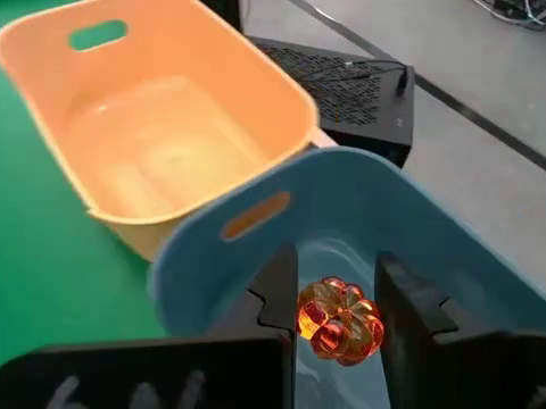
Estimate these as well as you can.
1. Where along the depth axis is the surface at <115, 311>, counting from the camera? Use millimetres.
Approx. 174 mm
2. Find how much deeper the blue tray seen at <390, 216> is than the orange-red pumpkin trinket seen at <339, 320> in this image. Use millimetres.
Approx. 64 mm
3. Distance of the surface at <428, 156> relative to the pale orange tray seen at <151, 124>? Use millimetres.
Approx. 1291 mm
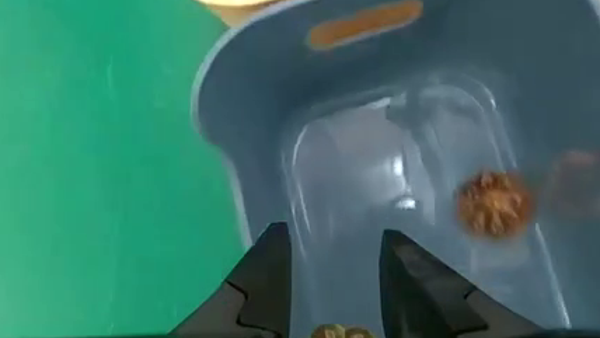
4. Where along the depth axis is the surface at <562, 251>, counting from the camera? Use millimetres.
Approx. 153 mm
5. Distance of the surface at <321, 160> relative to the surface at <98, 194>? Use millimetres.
Approx. 95 mm
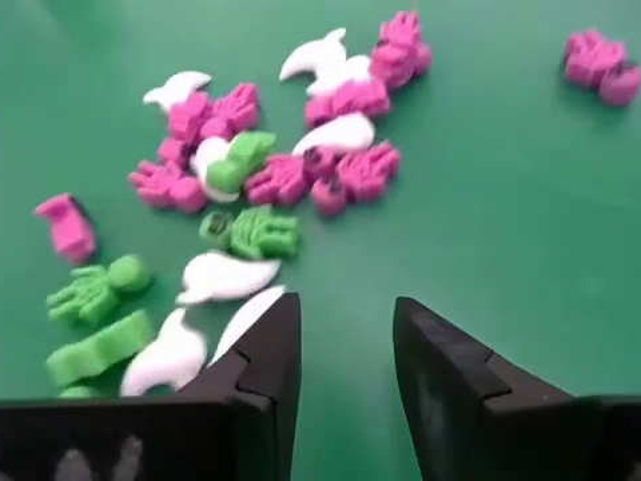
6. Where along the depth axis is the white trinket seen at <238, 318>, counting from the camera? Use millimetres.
Approx. 142 mm
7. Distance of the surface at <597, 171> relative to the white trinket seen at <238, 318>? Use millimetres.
Approx. 131 mm
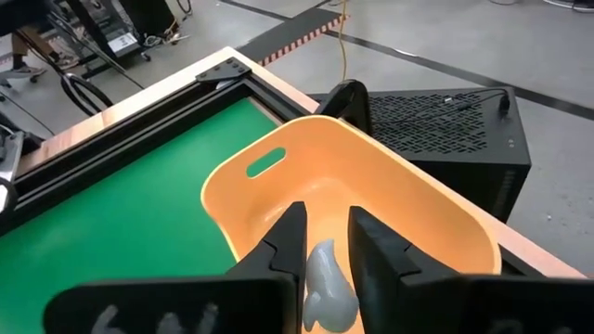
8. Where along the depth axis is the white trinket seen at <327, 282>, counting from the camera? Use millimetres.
Approx. 97 mm
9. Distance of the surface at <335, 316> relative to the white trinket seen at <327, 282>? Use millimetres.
Approx. 10 mm
